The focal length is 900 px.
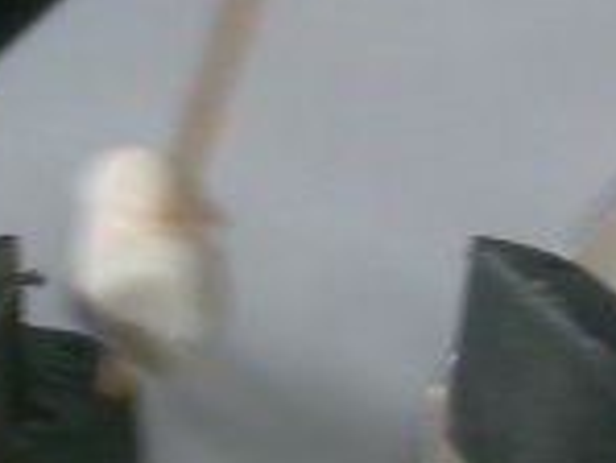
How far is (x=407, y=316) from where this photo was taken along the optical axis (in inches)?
9.58

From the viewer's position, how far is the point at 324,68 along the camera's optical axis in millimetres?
324

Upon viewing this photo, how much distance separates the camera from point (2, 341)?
8.6 centimetres

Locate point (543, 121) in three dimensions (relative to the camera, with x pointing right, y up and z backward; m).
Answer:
(0.064, 0.030, -0.268)

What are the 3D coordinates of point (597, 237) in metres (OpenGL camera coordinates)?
(0.063, -0.002, -0.215)

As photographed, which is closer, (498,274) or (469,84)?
(498,274)

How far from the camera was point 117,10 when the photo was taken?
416mm

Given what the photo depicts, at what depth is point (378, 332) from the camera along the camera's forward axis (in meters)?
0.243

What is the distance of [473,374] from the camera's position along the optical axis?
11.0 centimetres

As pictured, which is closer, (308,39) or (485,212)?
(485,212)

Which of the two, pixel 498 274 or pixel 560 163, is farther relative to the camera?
pixel 560 163

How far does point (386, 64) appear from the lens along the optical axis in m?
0.312

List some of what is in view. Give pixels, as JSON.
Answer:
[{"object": "marshmallow", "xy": [146, 262]}]

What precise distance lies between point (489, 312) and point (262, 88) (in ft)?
0.795

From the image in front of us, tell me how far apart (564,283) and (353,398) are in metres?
0.143

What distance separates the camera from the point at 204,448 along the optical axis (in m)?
0.240

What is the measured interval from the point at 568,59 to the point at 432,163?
0.049 m
